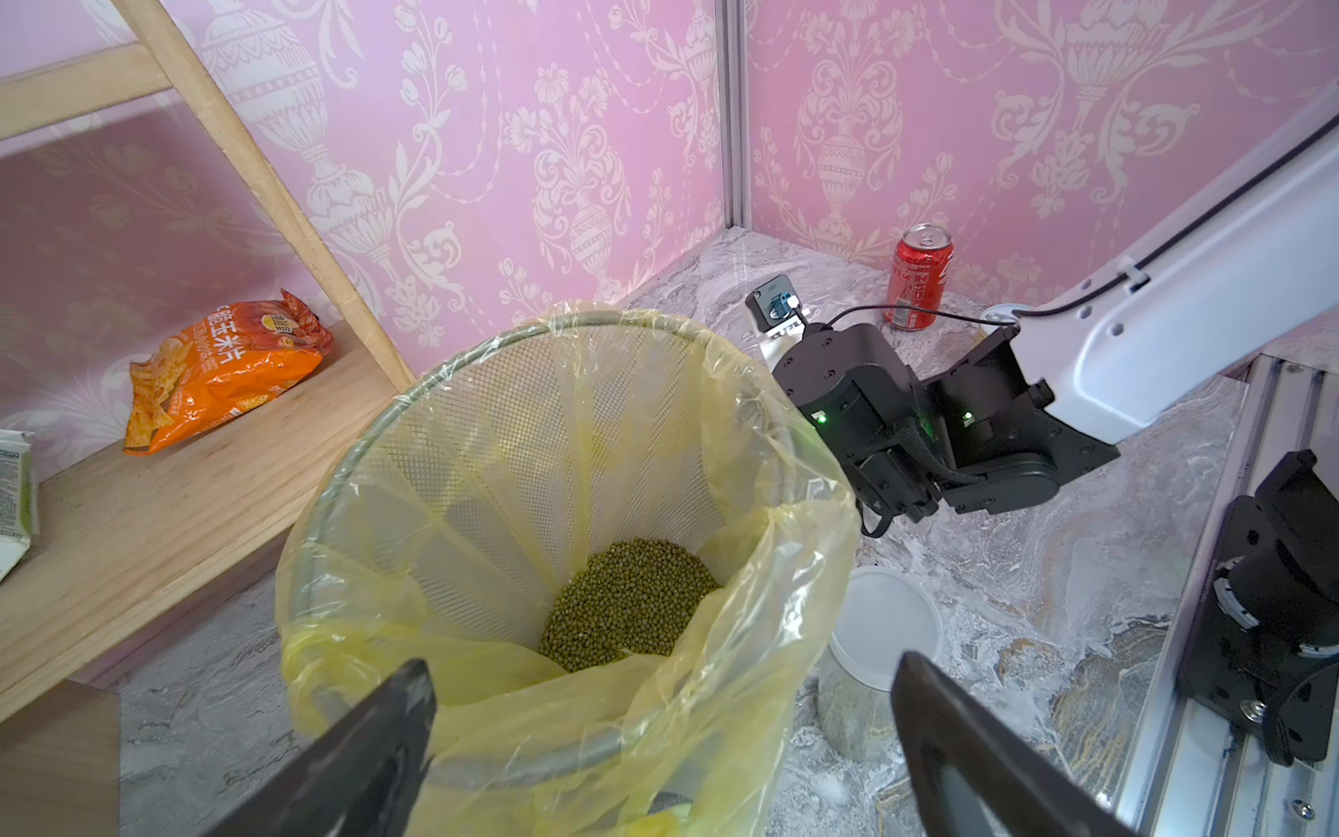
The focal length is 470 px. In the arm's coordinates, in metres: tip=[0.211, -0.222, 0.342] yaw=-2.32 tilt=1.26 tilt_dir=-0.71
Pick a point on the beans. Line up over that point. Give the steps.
Beans: at (627, 605)
Spot straight below the gripper: (703, 774)
Gap right in the picture ≈ -0.076 m
Gap up in the picture ≈ 0.153 m
Picture right, in the arm's axes = (cos(yaw), sin(yaw)) = (cos(-2.32), sin(-2.32)) = (-0.681, -0.732)
Picture up, in the arm's axes = (-sin(yaw), cos(yaw)) = (0.732, -0.681)
Move = gap right * picture right + gap up * picture up = -0.076 * (-0.681, -0.732) + 0.153 * (0.732, -0.681) = (0.164, -0.049) m
Target = tip + move = (0.211, -0.222) + (0.164, -0.049) = (0.375, -0.271) m
Distance to move = sqrt(0.164^2 + (-0.049)^2) = 0.171 m
Lined up to begin with (within 0.02 m)? 0.171 >= 0.02, so no
